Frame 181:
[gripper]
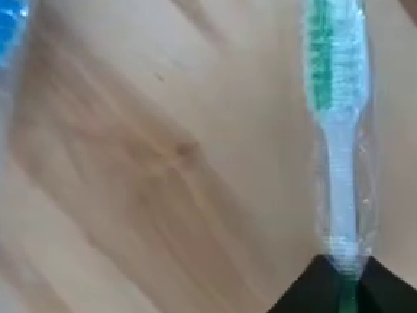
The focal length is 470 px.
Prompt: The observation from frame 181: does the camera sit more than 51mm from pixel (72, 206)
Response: yes

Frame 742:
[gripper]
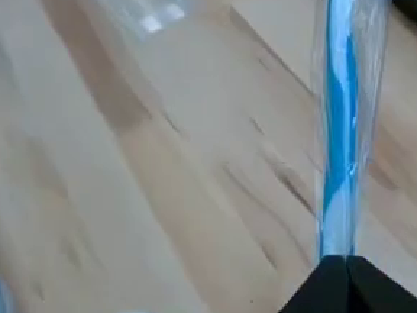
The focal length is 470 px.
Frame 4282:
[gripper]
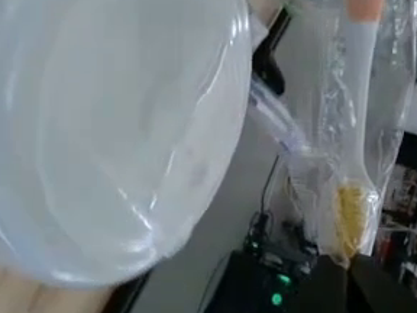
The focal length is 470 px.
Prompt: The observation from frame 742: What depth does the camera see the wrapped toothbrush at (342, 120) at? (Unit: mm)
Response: 112

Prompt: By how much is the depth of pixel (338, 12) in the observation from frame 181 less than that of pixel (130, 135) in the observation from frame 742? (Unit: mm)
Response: 245

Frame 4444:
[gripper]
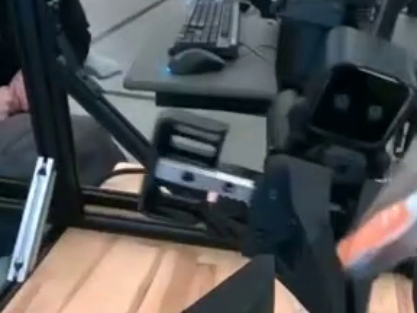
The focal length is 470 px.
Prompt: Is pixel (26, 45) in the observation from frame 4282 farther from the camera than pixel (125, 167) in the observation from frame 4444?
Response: no

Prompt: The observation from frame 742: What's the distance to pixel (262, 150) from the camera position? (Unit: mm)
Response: 307

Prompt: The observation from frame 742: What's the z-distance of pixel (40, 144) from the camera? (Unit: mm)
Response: 366

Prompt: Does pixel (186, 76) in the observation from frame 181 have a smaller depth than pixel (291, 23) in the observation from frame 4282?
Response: yes

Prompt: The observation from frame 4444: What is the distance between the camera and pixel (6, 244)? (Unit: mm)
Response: 764

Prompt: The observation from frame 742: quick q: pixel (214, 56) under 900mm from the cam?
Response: yes

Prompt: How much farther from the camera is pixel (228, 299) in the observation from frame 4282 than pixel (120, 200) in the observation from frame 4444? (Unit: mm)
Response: 2223

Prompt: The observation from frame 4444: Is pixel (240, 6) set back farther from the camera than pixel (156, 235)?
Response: yes

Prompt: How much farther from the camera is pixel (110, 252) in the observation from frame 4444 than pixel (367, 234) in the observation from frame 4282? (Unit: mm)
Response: 544

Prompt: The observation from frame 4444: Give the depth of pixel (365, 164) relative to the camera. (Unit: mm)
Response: 237

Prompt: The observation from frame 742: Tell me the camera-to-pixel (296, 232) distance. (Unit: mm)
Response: 267

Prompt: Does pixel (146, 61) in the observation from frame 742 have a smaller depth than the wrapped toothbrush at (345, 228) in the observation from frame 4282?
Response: no

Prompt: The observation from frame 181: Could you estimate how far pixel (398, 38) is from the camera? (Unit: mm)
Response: 102

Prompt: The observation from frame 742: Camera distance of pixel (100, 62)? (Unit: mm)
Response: 397

